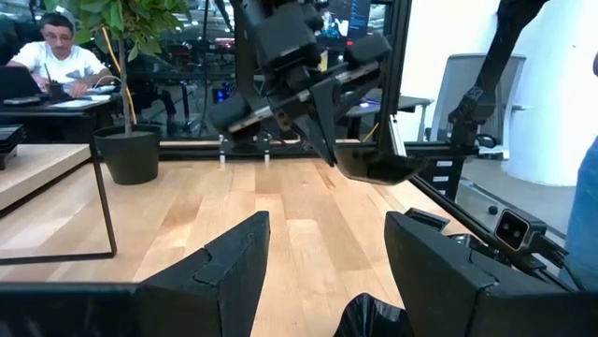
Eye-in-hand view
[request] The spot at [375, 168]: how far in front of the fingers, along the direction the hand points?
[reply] About 15.9 centimetres.
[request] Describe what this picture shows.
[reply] A black robot arm reaches over a light wooden table in a workspace, with a potted plant and a seated man in the background.
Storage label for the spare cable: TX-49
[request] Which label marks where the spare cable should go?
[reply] Label TX-49
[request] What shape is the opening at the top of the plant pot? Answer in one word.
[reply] Round
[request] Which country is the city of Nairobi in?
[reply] Nairobi is in Kenya.
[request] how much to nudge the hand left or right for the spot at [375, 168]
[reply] Right by 5.5 centimetres.
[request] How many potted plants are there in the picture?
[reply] There is one potted plant.
